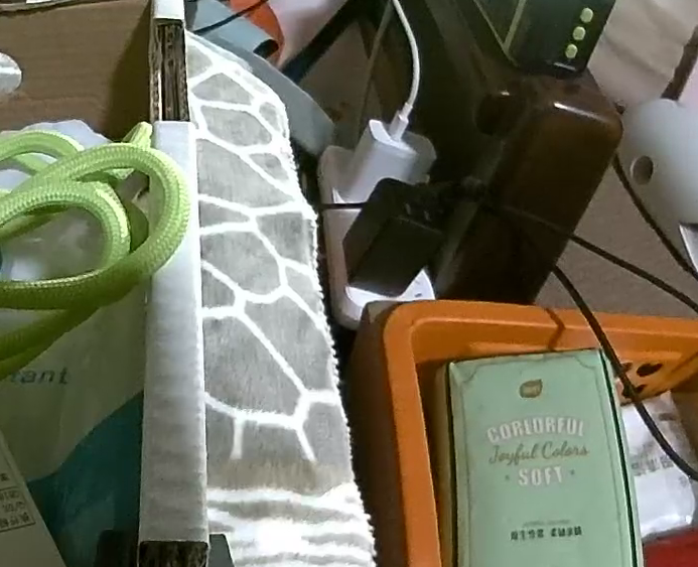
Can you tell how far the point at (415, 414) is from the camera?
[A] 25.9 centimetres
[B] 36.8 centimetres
A
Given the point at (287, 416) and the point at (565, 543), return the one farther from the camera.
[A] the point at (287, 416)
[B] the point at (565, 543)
B
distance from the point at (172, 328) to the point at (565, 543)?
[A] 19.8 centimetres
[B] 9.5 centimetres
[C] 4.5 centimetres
A
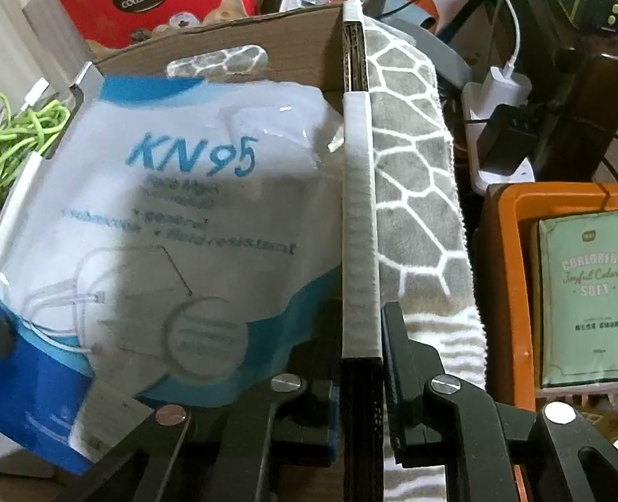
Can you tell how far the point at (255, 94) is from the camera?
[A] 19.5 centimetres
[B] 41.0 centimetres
A
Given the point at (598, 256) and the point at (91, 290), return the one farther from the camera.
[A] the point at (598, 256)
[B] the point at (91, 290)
A
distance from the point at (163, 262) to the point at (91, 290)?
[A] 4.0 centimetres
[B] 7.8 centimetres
A
